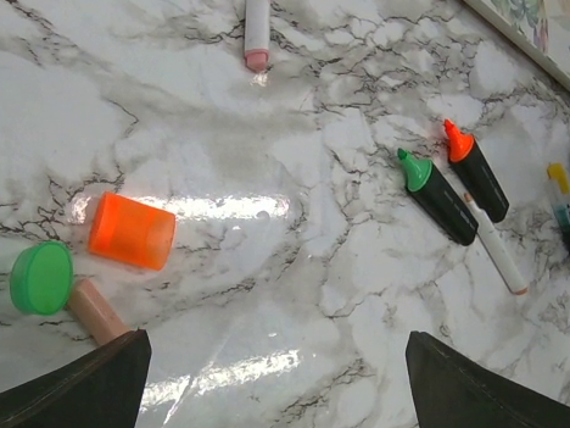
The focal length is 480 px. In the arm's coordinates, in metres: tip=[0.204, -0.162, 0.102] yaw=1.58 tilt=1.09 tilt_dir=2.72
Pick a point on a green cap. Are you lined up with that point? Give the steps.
Green cap: pixel (42, 276)
Spot straight below the gripper: (164, 333)
Offset right in the image ≈ -0.057 m
Offset up in the image ≈ 0.023 m
Image right, in the arm's axes = (cos(yaw), sin(yaw)) = (cos(1.58), sin(1.58)) = (-0.009, 1.000)
Image up, in the arm's axes = (-sin(yaw), cos(yaw)) = (-1.000, -0.009)
Move = offset right · image right + offset up · image up = -0.057 · (-0.009, 1.000) + 0.023 · (-1.000, -0.009) = (-0.022, -0.057) m
New position = tip + move = (0.204, -0.162) + (-0.022, -0.057) = (0.182, -0.219) m
Distance to move = √((-0.022)² + (-0.057)²) = 0.061 m
Lined up (within 0.02 m)? 0.061 ≥ 0.02, so no
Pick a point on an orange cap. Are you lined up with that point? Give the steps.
Orange cap: pixel (133, 231)
Spot straight below the gripper: (164, 333)
Offset right in the image ≈ -0.021 m
Offset up in the image ≈ 0.043 m
Image right, in the arm's axes = (cos(yaw), sin(yaw)) = (cos(1.58), sin(1.58)) = (-0.009, 1.000)
Image up, in the arm's axes = (-sin(yaw), cos(yaw)) = (-1.000, -0.009)
Move = offset right · image right + offset up · image up = -0.021 · (-0.009, 1.000) + 0.043 · (-1.000, -0.009) = (-0.043, -0.021) m
New position = tip + move = (0.204, -0.162) + (-0.043, -0.021) = (0.161, -0.183) m
Distance to move = √((-0.043)² + (-0.021)²) = 0.048 m
Lined up (within 0.02 m)? 0.048 ≥ 0.02, so no
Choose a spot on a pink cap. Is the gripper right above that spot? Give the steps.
Pink cap: pixel (258, 56)
Spot straight below the gripper: (164, 333)
Offset right in the image ≈ 0.042 m
Offset up in the image ≈ 0.141 m
Image right, in the arm's axes = (cos(yaw), sin(yaw)) = (cos(1.58), sin(1.58)) = (-0.009, 1.000)
Image up, in the arm's axes = (-sin(yaw), cos(yaw)) = (-1.000, -0.009)
Move = offset right · image right + offset up · image up = 0.042 · (-0.009, 1.000) + 0.141 · (-1.000, -0.009) = (-0.141, 0.041) m
New position = tip + move = (0.204, -0.162) + (-0.141, 0.041) = (0.063, -0.121) m
Distance to move = √((-0.141)² + 0.041²) = 0.147 m
Lined up (within 0.02 m)? 0.147 ≥ 0.02, so no
